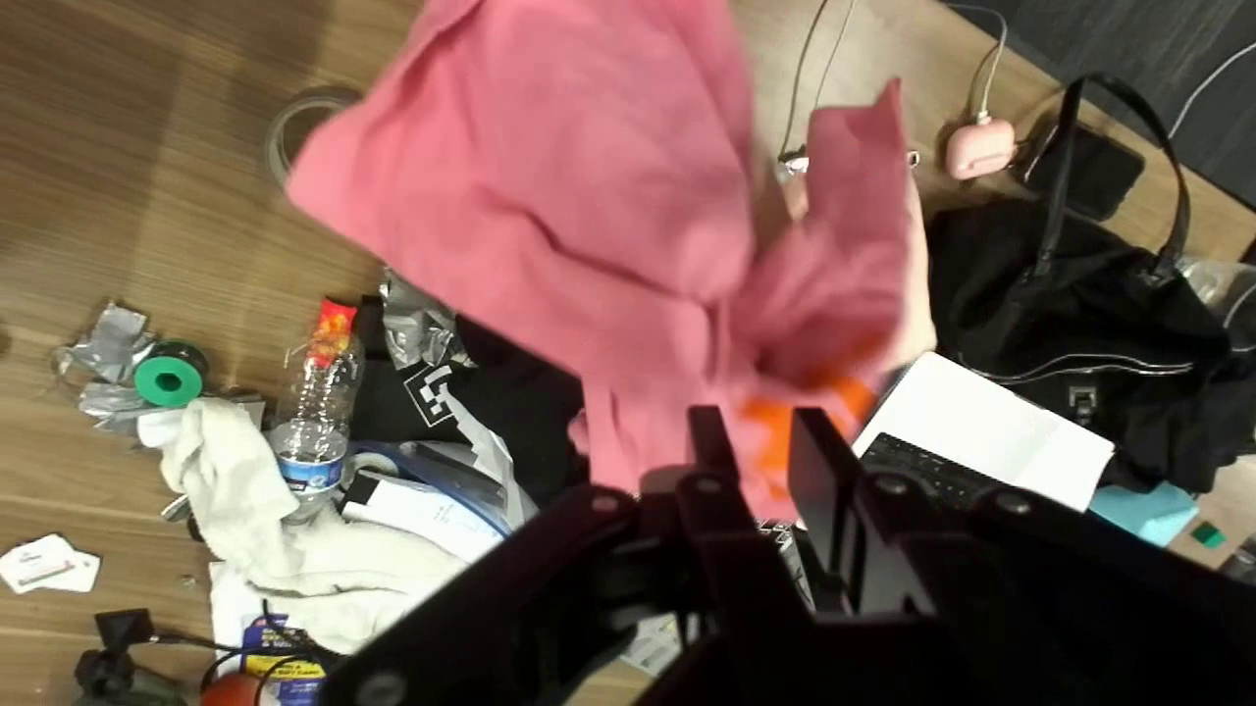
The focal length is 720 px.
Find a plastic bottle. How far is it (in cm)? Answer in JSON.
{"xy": [325, 359], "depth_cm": 64.1}
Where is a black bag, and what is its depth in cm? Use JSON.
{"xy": [1071, 315], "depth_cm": 82.1}
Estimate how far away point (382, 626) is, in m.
0.804
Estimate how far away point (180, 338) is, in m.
0.630
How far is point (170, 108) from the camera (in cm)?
53.9
